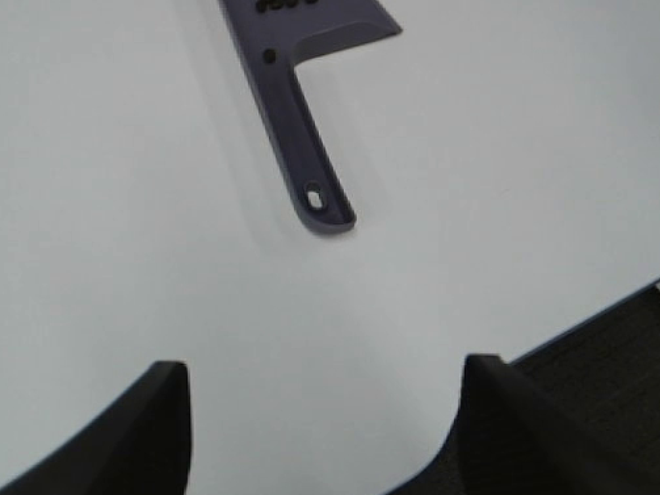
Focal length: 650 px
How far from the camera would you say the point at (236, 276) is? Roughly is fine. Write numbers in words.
thirty-six centimetres
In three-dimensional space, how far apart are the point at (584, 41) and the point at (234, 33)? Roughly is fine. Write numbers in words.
twenty-four centimetres
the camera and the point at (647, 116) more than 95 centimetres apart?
no
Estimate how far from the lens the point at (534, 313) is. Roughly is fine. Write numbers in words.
thirty-six centimetres
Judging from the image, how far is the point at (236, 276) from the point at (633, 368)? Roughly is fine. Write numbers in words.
eighty-one centimetres
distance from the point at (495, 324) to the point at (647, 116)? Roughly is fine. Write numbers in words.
eighteen centimetres
